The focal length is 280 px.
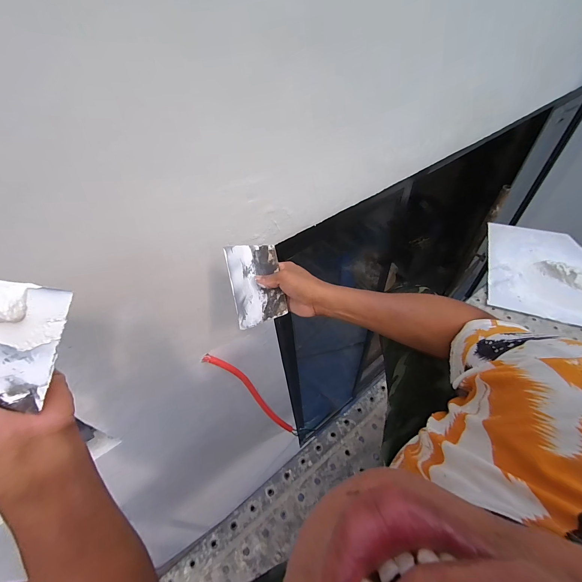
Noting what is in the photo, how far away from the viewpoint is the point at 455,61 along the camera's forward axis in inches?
29.06

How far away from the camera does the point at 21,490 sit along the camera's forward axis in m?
0.193

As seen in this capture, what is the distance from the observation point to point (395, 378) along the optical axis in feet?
1.536

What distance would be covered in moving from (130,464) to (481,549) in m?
1.117

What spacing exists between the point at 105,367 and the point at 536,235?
1.633 meters

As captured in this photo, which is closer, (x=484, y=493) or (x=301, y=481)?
(x=484, y=493)

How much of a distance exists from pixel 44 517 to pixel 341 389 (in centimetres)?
259.0

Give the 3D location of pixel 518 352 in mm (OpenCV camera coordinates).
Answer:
(187, 51, 227)

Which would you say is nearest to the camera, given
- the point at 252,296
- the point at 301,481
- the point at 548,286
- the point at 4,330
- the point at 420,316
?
the point at 4,330

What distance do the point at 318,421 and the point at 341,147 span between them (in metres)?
2.521

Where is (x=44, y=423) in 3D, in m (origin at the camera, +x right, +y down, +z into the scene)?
(-0.186, 0.100, 0.208)

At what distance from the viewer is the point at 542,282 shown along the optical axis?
1.043 m

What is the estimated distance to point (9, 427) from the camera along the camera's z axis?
0.196 m

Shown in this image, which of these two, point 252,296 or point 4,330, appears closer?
point 4,330

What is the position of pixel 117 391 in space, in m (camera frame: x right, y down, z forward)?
(-0.409, 0.237, 0.651)

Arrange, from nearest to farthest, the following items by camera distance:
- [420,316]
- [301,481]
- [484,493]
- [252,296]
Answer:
[484,493], [420,316], [252,296], [301,481]

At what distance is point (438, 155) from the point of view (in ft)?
3.068

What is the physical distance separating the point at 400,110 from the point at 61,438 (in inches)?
37.39

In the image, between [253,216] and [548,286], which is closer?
[253,216]

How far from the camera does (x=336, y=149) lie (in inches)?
27.84

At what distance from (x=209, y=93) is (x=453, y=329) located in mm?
614

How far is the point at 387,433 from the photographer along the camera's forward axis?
0.447m

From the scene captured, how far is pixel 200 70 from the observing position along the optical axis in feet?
1.760
